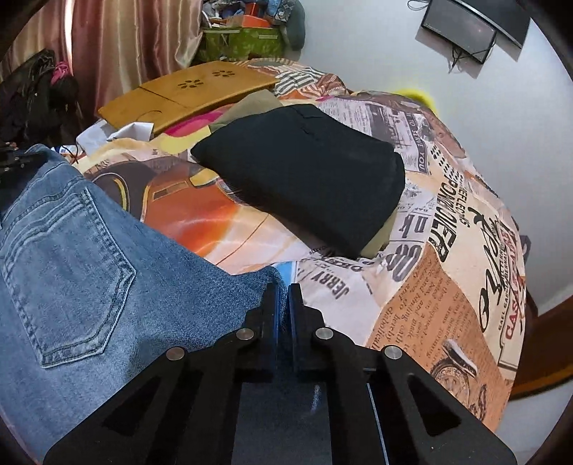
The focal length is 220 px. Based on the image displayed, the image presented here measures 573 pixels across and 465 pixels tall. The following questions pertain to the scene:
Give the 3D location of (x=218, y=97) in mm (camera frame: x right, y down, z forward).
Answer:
(-158, -363, 474)

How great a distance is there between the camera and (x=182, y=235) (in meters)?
0.194

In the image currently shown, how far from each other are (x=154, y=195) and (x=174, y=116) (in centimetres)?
33.0

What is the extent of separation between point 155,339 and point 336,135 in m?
0.322

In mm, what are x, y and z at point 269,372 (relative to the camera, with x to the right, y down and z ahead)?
(-3, 43, 62)

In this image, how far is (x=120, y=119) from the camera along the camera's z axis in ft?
1.280

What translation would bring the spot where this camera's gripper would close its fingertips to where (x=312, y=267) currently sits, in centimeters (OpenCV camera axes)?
(2.7, -1.2, 5.4)

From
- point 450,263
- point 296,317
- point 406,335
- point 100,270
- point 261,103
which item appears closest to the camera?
point 296,317

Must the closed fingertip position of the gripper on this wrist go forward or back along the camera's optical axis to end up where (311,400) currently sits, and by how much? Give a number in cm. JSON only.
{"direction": "back", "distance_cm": 3.7}

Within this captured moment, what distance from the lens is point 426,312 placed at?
184mm

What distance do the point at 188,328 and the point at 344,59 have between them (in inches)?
62.69

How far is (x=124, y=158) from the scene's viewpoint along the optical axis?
0.718 ft

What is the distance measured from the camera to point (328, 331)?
0.249 ft

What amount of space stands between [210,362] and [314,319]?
0.046 metres

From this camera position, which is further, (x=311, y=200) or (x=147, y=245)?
(x=311, y=200)

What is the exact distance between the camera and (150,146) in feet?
0.843

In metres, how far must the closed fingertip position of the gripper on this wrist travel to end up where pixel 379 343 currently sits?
0.096

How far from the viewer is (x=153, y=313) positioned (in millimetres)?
109

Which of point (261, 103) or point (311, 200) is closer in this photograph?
point (311, 200)

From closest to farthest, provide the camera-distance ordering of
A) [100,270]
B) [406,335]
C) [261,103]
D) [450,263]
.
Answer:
1. [100,270]
2. [406,335]
3. [450,263]
4. [261,103]

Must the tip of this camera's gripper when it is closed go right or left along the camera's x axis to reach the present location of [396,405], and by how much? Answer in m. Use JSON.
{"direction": "right", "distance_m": 0.031}

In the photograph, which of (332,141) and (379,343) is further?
(332,141)

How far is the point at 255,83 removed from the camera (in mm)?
549

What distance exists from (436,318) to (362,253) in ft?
0.382

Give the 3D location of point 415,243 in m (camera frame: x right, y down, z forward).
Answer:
(0.152, 0.007, 0.213)

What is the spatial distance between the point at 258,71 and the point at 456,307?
84.4cm

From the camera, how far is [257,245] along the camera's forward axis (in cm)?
21.4
